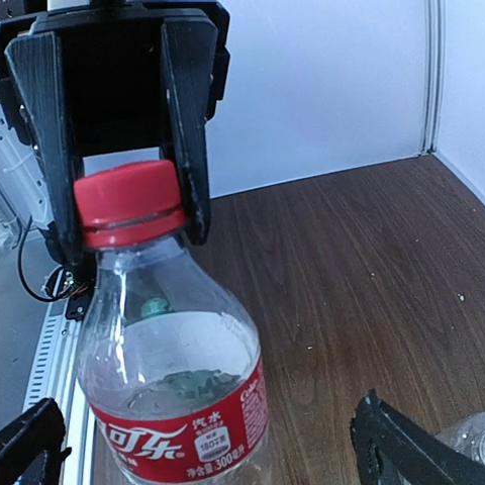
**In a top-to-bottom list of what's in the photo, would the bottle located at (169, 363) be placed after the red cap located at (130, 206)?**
Yes.

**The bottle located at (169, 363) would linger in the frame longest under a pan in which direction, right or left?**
Left.

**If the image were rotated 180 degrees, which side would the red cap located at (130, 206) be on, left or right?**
Right.

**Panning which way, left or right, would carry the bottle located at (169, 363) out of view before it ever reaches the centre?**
Right.

